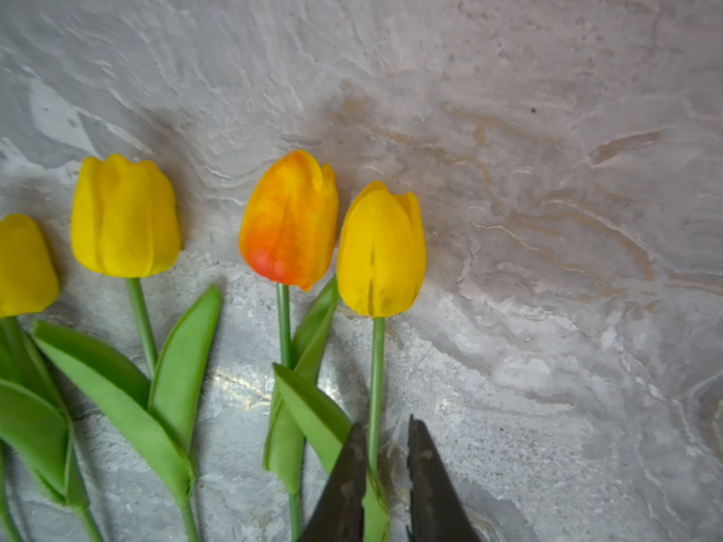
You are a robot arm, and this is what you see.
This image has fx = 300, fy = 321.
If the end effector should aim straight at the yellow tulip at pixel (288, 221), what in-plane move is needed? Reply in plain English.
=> Roughly 0.035m left and 0.056m up.
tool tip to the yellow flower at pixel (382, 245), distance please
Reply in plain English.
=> My estimate: 0.058m.
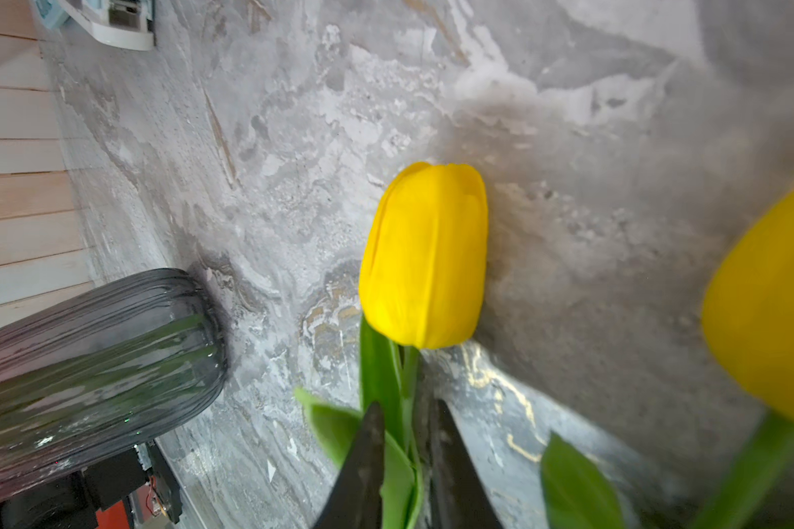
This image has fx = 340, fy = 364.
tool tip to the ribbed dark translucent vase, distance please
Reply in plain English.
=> My estimate: 0.202m.
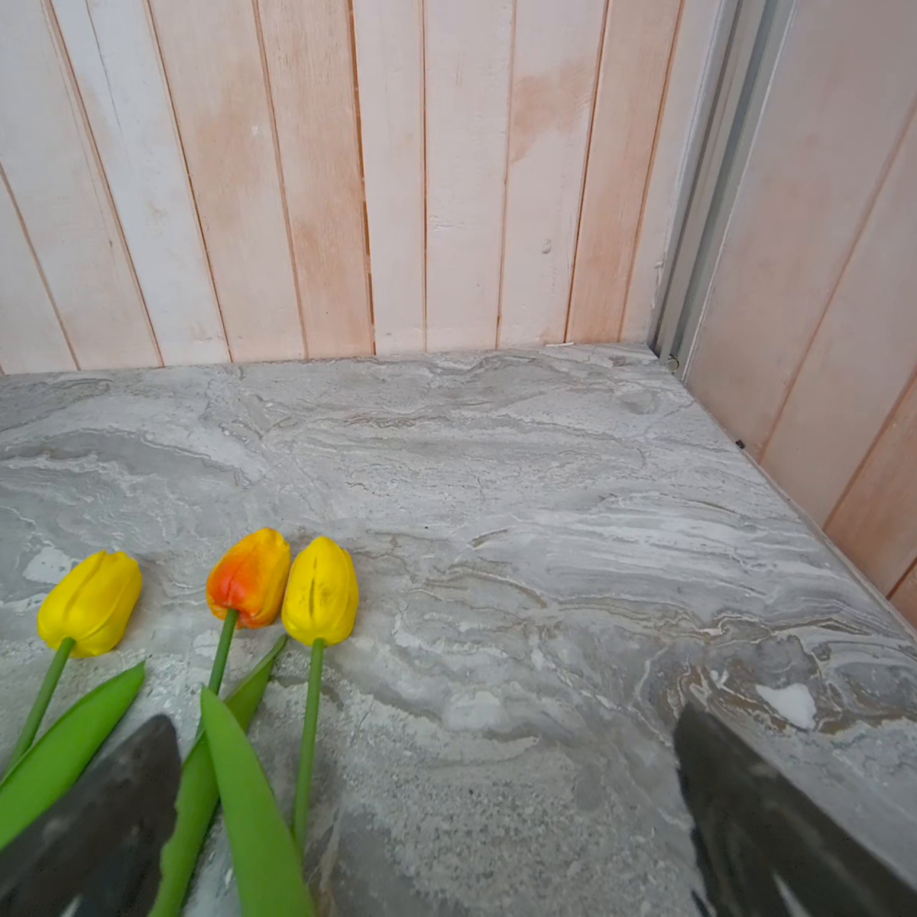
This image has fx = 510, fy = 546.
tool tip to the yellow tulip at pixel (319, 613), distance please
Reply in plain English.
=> My estimate: 0.137m.
